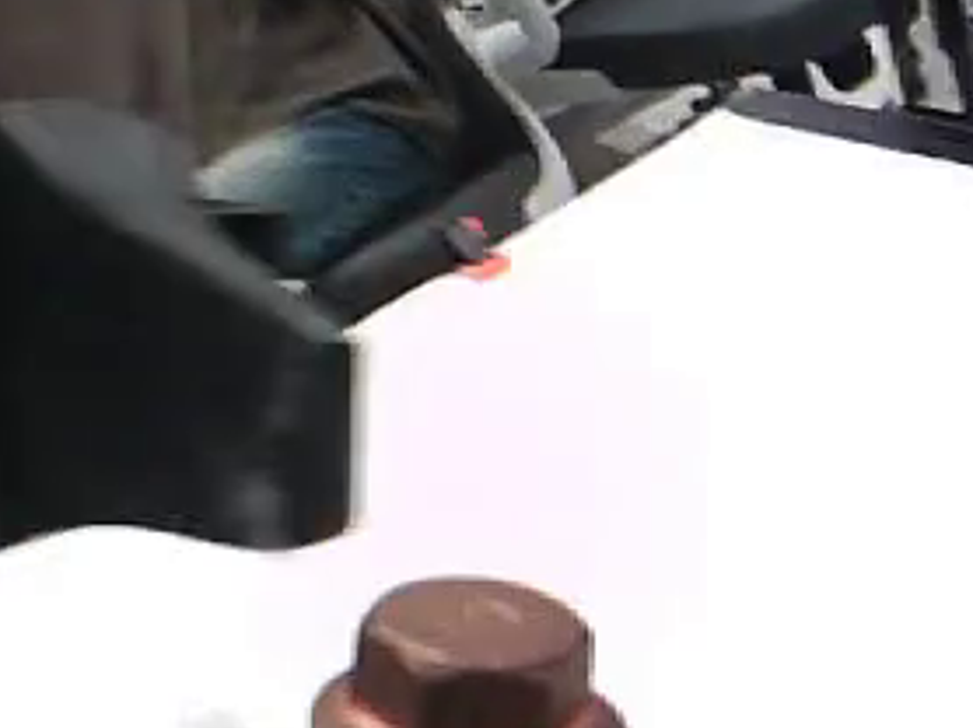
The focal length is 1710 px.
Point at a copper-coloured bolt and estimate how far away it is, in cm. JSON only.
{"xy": [470, 712], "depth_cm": 10.1}
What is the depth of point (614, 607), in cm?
48.5
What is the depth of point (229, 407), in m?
0.170
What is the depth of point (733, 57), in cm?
150.2
